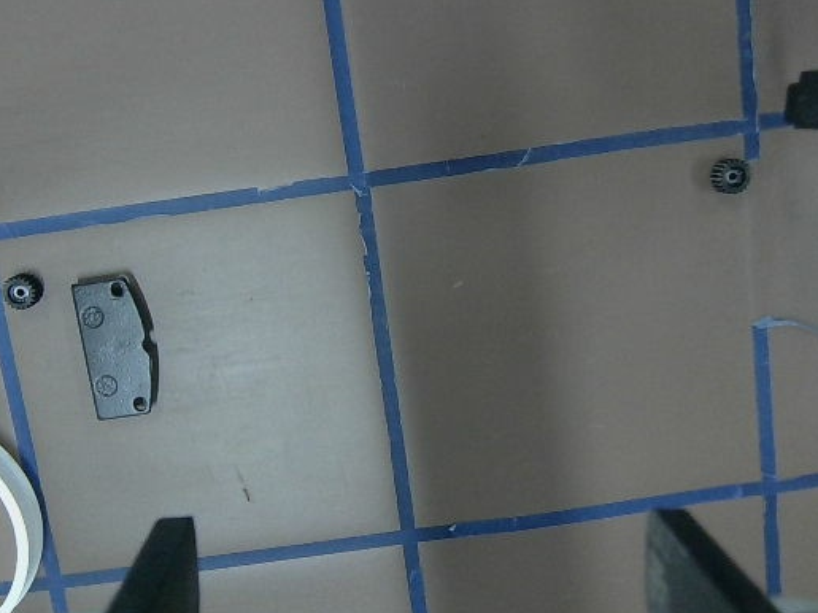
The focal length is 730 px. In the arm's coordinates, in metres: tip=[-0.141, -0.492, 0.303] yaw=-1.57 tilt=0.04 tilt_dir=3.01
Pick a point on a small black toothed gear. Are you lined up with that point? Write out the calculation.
Small black toothed gear: pixel (24, 289)
Spot straight below the gripper: (381, 284)
Error right in the image ~ -0.219 m
Error up in the image ~ 0.001 m
Image right, in the arm's axes = (cos(yaw), sin(yaw)) = (cos(-1.57), sin(-1.57)) = (0.001, -1.000)
Image up, in the arm's axes = (-sin(yaw), cos(yaw)) = (1.000, 0.001)
Move = error right * image right + error up * image up = -0.219 * (0.001, -1.000) + 0.001 * (1.000, 0.001) = (0.001, 0.219) m
Target = tip + move = (-0.141, -0.492) + (0.001, 0.219) = (-0.140, -0.273) m
Distance to move = sqrt(0.001**2 + 0.219**2) = 0.219 m
Lined up (within 0.02 m)? 0.219 >= 0.02, so no
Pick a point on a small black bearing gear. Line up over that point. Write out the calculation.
Small black bearing gear: pixel (729, 173)
Spot straight below the gripper: (381, 284)
Error right in the image ~ 0.212 m
Error up in the image ~ 0.067 m
Image right, in the arm's axes = (cos(yaw), sin(yaw)) = (cos(-1.57), sin(-1.57)) = (0.001, -1.000)
Image up, in the arm's axes = (-sin(yaw), cos(yaw)) = (1.000, 0.001)
Move = error right * image right + error up * image up = 0.212 * (0.001, -1.000) + 0.067 * (1.000, 0.001) = (0.067, -0.212) m
Target = tip + move = (-0.141, -0.492) + (0.067, -0.212) = (-0.074, -0.704) m
Distance to move = sqrt(0.067**2 + (-0.212)**2) = 0.222 m
Lined up to begin with (within 0.02 m)? 0.222 >= 0.02, so no
